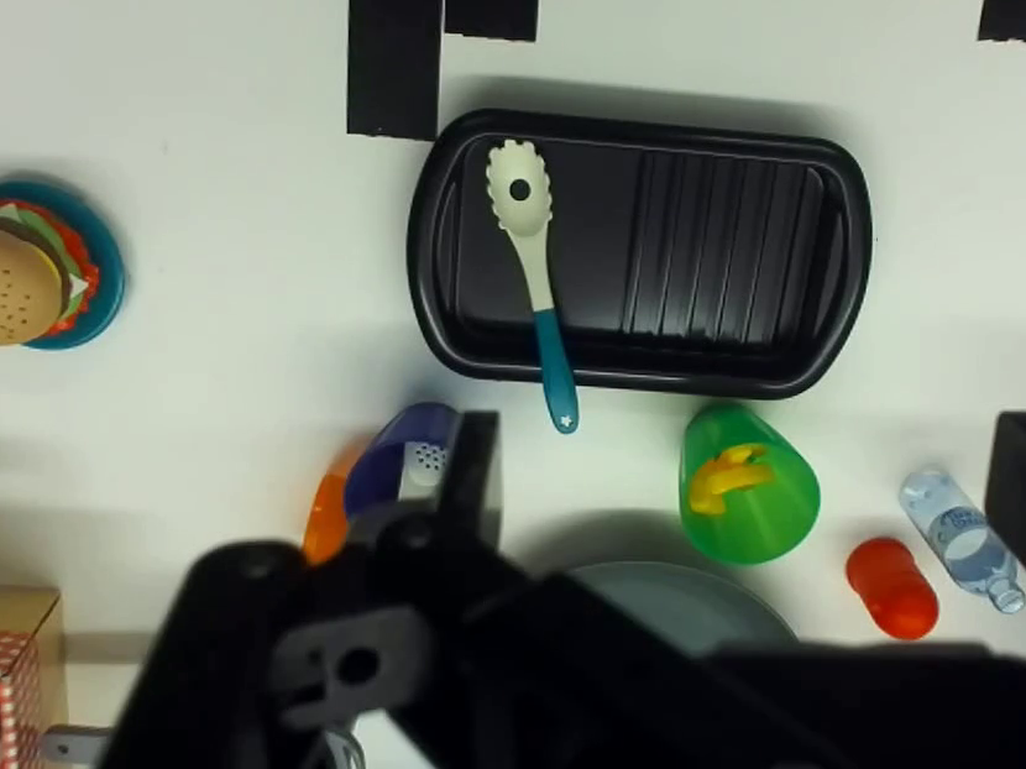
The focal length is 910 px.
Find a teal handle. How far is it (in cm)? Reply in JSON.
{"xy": [549, 340], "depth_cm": 50.7}
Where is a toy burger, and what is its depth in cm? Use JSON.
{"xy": [22, 266], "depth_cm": 46.4}
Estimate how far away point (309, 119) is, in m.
0.50
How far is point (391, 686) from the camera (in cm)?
11.7
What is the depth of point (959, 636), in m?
0.63
